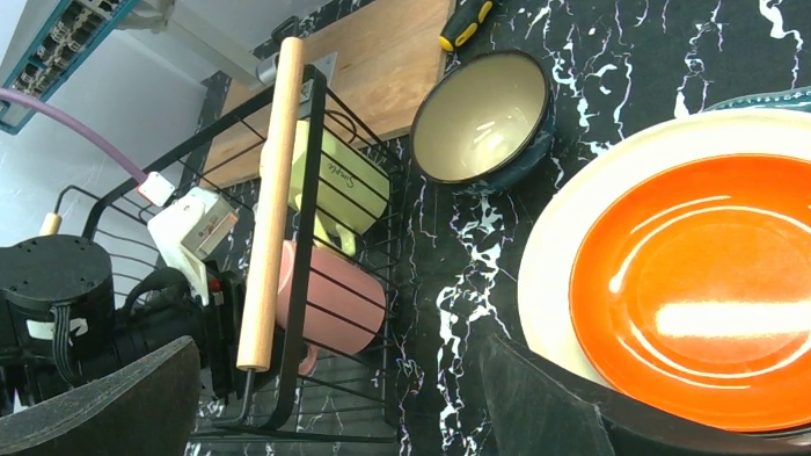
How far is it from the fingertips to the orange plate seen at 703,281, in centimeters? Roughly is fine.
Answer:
25 centimeters
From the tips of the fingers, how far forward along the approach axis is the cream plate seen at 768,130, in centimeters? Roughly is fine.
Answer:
17 centimeters
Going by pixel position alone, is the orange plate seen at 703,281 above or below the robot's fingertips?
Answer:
above
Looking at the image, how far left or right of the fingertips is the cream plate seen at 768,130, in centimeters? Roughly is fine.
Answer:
right by 25 centimeters
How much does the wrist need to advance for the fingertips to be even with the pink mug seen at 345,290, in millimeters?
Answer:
179 millimeters
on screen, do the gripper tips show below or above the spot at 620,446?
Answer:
above
